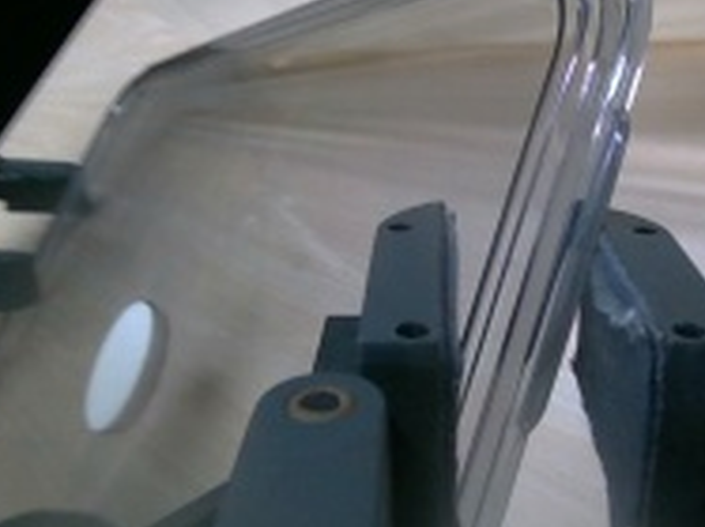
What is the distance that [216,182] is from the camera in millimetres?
302

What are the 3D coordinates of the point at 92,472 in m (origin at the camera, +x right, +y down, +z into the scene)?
(-0.080, 0.065, 0.269)

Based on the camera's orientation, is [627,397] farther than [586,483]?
No

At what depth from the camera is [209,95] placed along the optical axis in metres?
0.34

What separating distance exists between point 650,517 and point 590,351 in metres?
0.02

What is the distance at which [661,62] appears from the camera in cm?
17.4

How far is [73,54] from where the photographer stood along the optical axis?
575 mm

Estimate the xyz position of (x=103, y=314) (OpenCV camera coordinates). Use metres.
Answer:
(-0.089, 0.018, 0.310)

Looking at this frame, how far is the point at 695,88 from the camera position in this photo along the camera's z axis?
164 millimetres

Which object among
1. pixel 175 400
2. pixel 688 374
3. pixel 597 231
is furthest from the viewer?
pixel 175 400

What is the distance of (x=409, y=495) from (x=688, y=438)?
27 millimetres

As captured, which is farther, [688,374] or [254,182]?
[254,182]

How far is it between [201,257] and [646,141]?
0.16m

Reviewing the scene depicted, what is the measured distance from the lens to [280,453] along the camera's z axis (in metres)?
0.07

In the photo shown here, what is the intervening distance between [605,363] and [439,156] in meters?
0.13

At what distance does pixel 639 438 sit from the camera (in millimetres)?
77

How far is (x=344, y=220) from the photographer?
233mm

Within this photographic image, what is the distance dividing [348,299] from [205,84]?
17.2cm

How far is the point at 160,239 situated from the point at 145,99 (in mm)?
112

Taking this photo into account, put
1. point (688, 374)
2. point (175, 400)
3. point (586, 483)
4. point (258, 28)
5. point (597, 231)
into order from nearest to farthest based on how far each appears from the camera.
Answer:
1. point (688, 374)
2. point (597, 231)
3. point (586, 483)
4. point (175, 400)
5. point (258, 28)

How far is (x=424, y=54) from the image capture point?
0.23 m

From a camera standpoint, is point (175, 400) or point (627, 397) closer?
point (627, 397)

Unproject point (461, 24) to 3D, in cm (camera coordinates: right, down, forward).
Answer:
(2.8, -6.1, 20.5)
